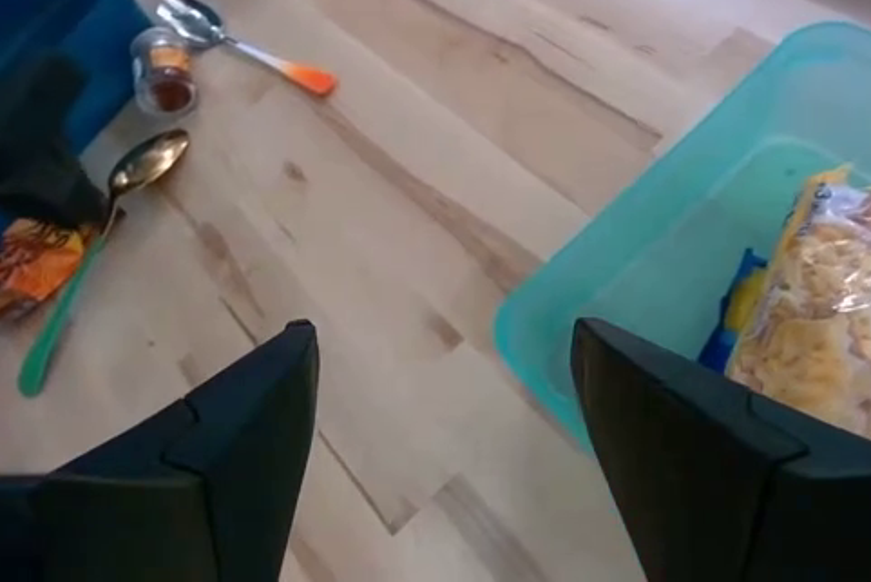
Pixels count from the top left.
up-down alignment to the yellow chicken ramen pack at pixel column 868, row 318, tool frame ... down by 2.6 centimetres
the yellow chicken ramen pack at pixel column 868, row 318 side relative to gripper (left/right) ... right
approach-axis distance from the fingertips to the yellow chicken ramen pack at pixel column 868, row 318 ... 6.6 centimetres
